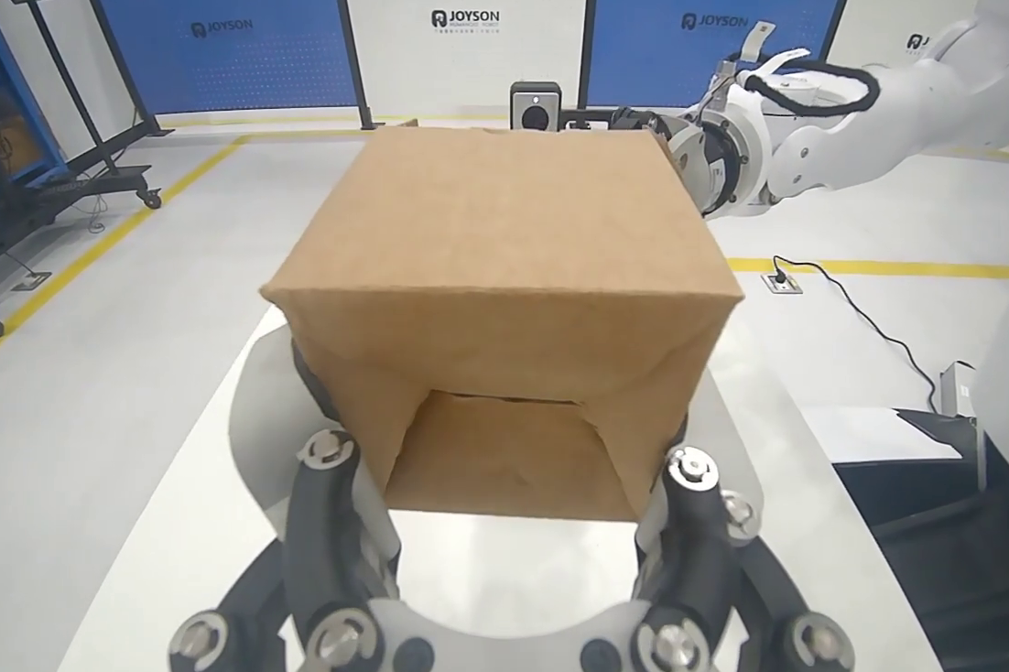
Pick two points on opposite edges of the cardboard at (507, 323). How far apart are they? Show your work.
True span ≈ 7.7 cm
Edge pixels: (289, 319), (722, 327)
Span in the image = √((722 - 289)² + (327 - 319)²) = 433 px
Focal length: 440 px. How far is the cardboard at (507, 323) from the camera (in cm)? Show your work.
Distance = focal length × true span / span in the image = 440 × 7.7 / 433 = 7.8 cm
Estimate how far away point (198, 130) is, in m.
3.03
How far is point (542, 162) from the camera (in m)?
0.11
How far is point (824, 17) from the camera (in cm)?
251.1
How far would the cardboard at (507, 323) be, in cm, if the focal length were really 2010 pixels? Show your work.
Distance = focal length × true span / span in the image = 2010 × 7.7 / 433 = 35.7 cm
